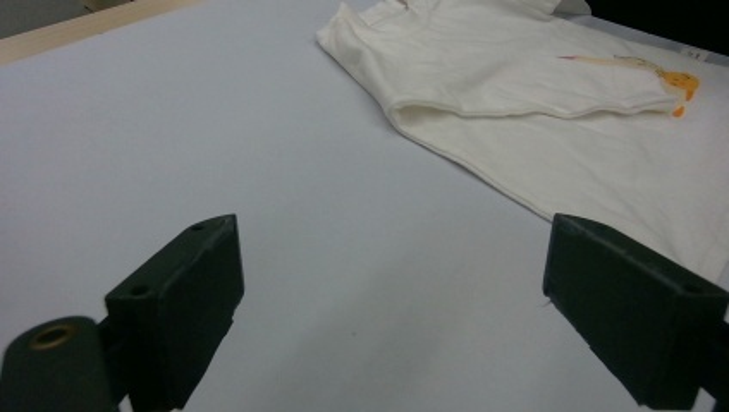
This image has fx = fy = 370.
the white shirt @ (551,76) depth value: 32.5 cm.
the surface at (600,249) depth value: 7.7 cm.
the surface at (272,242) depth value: 20.8 cm.
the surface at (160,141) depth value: 25.5 cm.
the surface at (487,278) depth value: 20.0 cm.
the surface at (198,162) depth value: 24.4 cm.
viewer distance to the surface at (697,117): 29.6 cm.
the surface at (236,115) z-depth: 27.6 cm.
